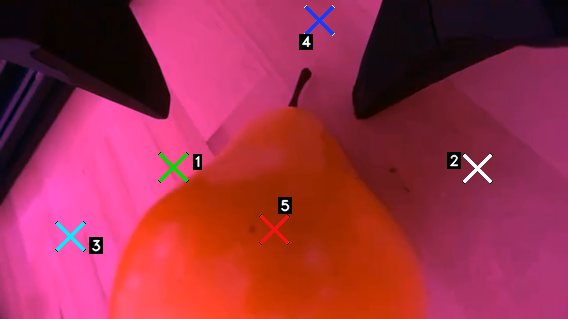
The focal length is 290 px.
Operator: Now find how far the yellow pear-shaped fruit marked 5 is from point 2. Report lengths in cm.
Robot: 7.3 cm
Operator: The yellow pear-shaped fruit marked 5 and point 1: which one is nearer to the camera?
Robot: The yellow pear-shaped fruit marked 5
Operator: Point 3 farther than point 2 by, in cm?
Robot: 9.9 cm
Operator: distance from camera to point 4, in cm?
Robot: 11.9 cm
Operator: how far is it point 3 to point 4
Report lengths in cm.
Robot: 20.4 cm
